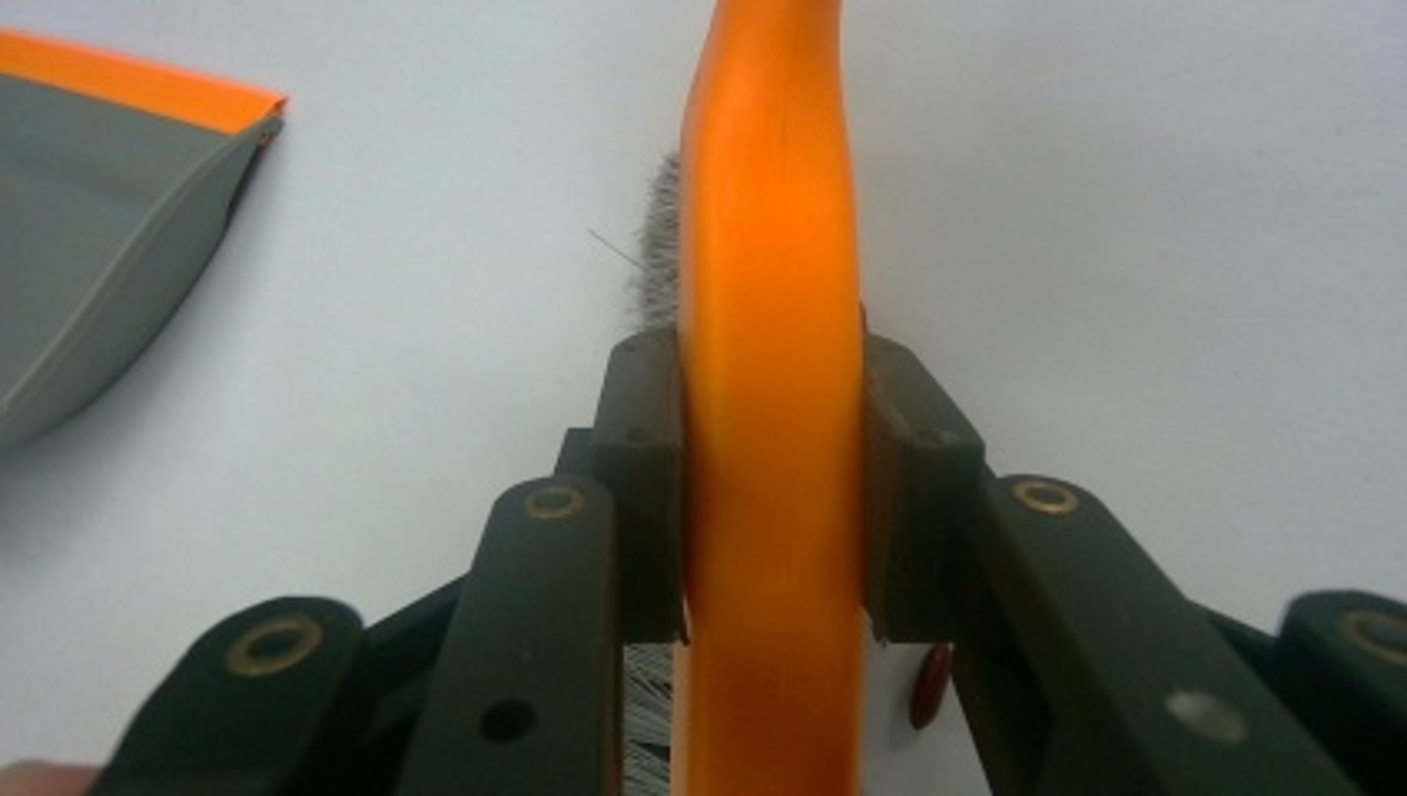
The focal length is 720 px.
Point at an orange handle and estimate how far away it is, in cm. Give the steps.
Pixel: (768, 276)
Endpoints: (688, 398), (857, 398)
Size in pixels = 857 - 688 = 169 px
Physical size ≈ 2.0 cm
Depth = focal length · physical size / size in pixels = 720 · 2.0 / 169 = 8.5 cm
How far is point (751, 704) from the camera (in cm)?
8.4
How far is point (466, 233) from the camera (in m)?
0.17
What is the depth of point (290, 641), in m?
0.06
